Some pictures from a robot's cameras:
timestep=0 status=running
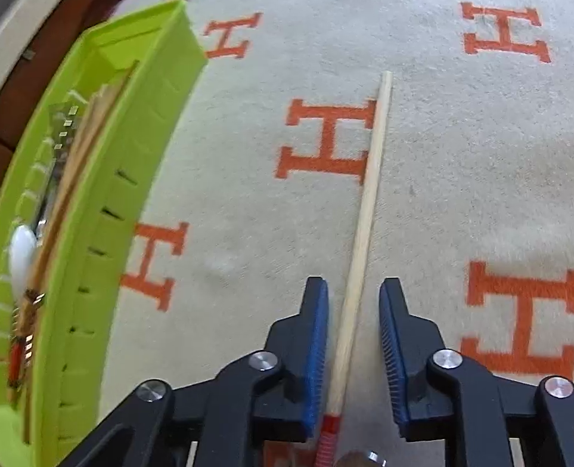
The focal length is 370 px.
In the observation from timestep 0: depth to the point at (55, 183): 216 millimetres
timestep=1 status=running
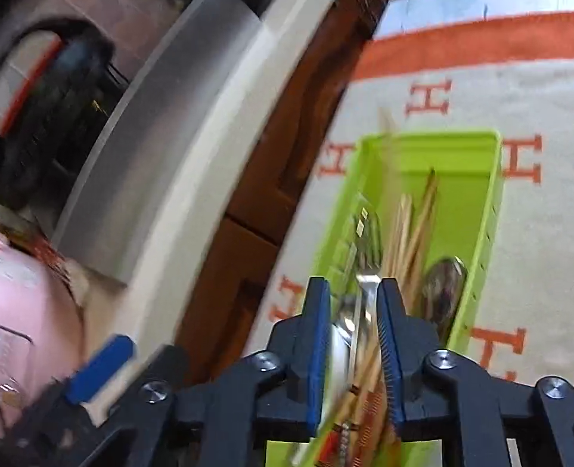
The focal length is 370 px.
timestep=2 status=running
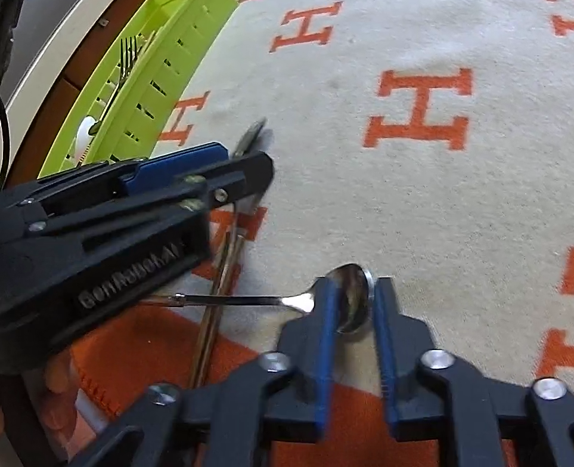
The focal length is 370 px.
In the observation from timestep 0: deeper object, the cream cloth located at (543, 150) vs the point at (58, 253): the point at (58, 253)
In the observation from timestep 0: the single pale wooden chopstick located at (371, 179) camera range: 149 millimetres
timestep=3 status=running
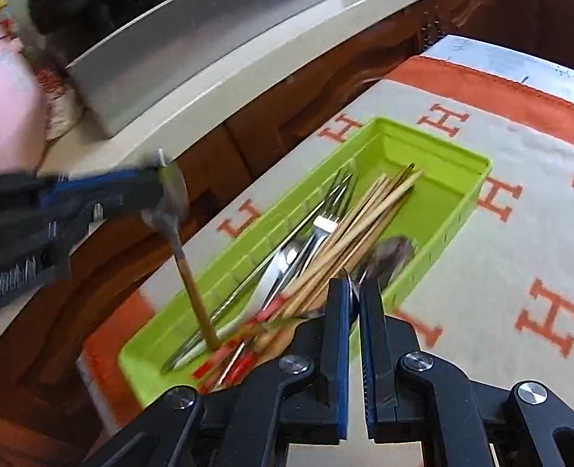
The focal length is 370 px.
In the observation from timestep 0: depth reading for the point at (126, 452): 62 millimetres
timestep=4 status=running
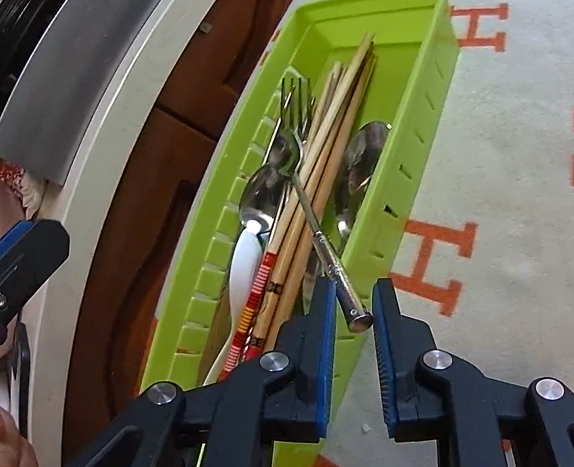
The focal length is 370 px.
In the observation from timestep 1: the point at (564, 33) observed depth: 232 millimetres
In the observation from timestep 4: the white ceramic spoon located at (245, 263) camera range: 207 millimetres
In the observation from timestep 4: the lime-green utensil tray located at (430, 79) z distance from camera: 160 millimetres
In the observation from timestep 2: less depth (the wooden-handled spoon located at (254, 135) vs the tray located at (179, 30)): the wooden-handled spoon
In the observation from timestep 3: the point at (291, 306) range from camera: 252 millimetres
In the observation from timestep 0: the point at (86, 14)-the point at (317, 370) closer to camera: the point at (317, 370)
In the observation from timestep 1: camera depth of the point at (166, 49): 339 millimetres
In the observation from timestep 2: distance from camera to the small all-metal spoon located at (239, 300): 156 millimetres
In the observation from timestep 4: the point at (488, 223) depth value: 151 millimetres
